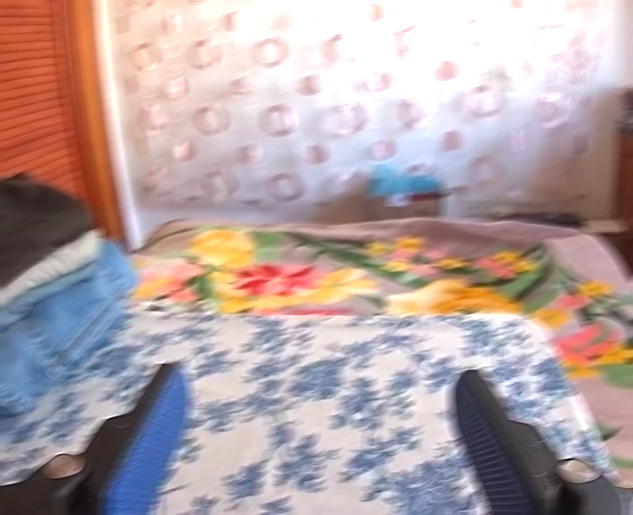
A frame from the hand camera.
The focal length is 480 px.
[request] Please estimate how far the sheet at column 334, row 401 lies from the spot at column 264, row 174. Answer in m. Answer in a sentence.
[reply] The actual distance between the sheet at column 334, row 401 and the spot at column 264, row 174 is close to 1.93 metres.
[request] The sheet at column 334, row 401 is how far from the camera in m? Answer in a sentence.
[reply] The z-distance from the camera to the sheet at column 334, row 401 is 0.41 metres.
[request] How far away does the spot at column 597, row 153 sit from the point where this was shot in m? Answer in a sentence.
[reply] The estimated depth of the spot at column 597, row 153 from the camera is 1.90 metres.
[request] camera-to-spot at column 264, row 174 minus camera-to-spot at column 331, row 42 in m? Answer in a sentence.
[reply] The front-to-back separation from the spot at column 331, row 42 back to the spot at column 264, row 174 is 0.29 metres.
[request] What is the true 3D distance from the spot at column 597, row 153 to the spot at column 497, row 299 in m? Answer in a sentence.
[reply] Taking depth into account, the spot at column 597, row 153 and the spot at column 497, row 299 are 1.32 metres apart.
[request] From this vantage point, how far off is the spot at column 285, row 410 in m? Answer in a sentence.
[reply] Looking through the camera, the spot at column 285, row 410 is about 0.40 metres away.
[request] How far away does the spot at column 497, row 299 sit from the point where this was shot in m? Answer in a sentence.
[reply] From the viewpoint of this photo, the spot at column 497, row 299 is 1.09 metres away.
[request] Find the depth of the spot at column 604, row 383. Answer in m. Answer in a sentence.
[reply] The range from the camera to the spot at column 604, row 383 is 0.75 metres.
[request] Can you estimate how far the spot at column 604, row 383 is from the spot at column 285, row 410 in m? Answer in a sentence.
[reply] Going straight from the spot at column 285, row 410 to the spot at column 604, row 383 covers 0.66 metres.
